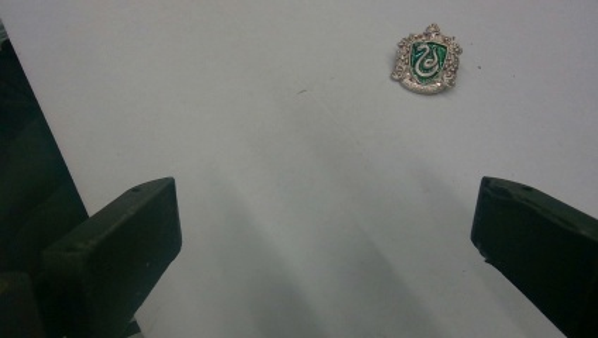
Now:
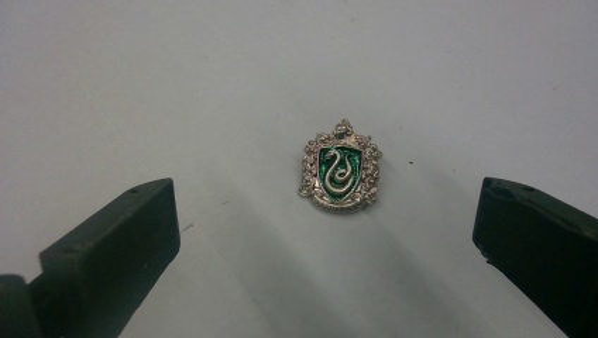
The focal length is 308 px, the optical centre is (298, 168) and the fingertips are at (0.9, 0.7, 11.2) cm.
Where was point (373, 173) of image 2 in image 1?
[454, 64]
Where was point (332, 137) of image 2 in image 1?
[423, 36]
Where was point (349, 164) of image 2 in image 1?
[436, 55]
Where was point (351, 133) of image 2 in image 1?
[439, 33]
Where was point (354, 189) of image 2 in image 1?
[438, 75]
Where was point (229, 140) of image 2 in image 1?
[333, 36]
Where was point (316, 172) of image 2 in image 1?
[408, 61]
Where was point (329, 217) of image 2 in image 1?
[414, 96]
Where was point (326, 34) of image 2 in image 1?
out of view
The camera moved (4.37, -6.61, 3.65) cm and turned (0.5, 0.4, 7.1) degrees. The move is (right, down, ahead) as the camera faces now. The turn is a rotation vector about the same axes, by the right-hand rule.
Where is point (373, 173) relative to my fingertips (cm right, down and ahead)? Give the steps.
Match in image 1: (454, 64)
Lens distortion: small
With the camera's turn undone = (454, 64) rotated by (-0.5, -0.4, -7.1) degrees = (437, 49)
Disparity in y = 49 - 173 = -124 px
Pixels from centre = 49 - 168 = -119 px
Depth = (focal length · move down - pixels from centre · move ahead) / disparity = (308 · (-6.61) - (-119) · 3.65) / (-124) = (-2035.88 - (-434.35)) / (-124) = -1601.53 / (-124) = 12.9 cm
Right of the camera = (x - centre x) · depth / focal length = (373 - 298) · 12.9 / 308 = 3.1 cm
Down from the camera = (y - centre y) · depth / focal length = (173 - 168) · 12.9 / 308 = 0.2 cm
Offset = (right, down, depth) - fingertips = (3.1, 0.2, 12.9) - (0.9, 0.7, 11.2) = (2.2, -0.5, 1.7) cm
Between the fingers? no
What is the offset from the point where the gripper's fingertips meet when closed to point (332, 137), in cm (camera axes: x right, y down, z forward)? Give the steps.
Match in image 1: (423, 36)
Lens distortion: small
With the camera's turn undone = (423, 36) rotated by (-0.5, -0.4, -7.1) degrees = (403, 25)
Disparity in y = 25 - 137 = -112 px
Pixels from centre = 25 - 168 = -143 px
Depth = (focal length · move down - pixels from centre · move ahead) / disparity = (308 · (-6.61) - (-143) · 3.65) / (-112) = (-2035.88 - (-521.95)) / (-112) = -1513.93 / (-112) = 13.5 cm
Right of the camera = (x - centre x) · depth / focal length = (332 - 298) · 13.5 / 308 = 1.5 cm
Down from the camera = (y - centre y) · depth / focal length = (137 - 168) · 13.5 / 308 = -1.4 cm
Offset = (right, down, depth) - fingertips = (1.5, -1.4, 13.5) - (0.9, 0.7, 11.2) = (0.6, -2.1, 2.3) cm
Between the fingers? no
